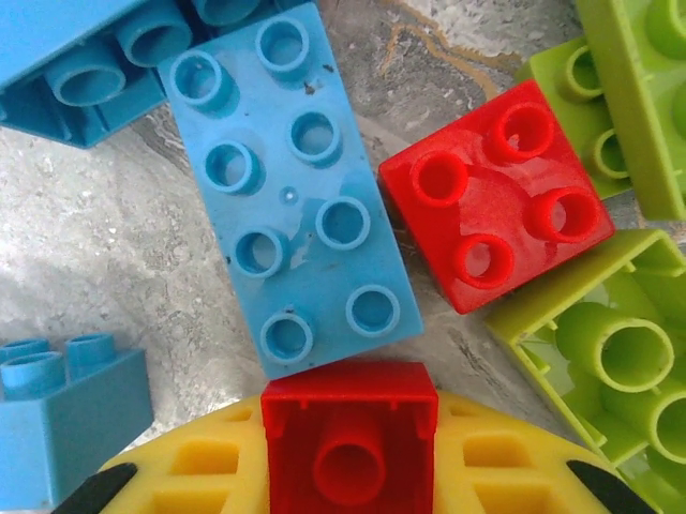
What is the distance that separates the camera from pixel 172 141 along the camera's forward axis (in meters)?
0.097

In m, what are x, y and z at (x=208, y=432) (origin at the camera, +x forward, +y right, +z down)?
(0.073, -0.024, 0.031)

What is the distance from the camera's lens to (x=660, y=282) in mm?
76

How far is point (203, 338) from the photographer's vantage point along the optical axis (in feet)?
0.327

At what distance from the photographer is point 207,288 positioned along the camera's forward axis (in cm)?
9.9

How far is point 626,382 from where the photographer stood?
73mm

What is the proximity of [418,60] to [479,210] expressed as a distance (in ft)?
0.132

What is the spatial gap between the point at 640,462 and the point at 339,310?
0.067 meters

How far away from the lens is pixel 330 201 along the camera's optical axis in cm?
7.1

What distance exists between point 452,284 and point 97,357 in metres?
0.076

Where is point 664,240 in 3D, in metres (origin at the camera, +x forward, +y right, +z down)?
(0.069, 0.053, -0.003)

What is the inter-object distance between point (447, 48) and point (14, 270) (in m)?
0.115

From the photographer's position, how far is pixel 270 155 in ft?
0.249

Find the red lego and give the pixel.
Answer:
(348, 444)

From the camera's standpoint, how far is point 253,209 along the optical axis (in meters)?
0.077

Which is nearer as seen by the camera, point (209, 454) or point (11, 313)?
point (209, 454)
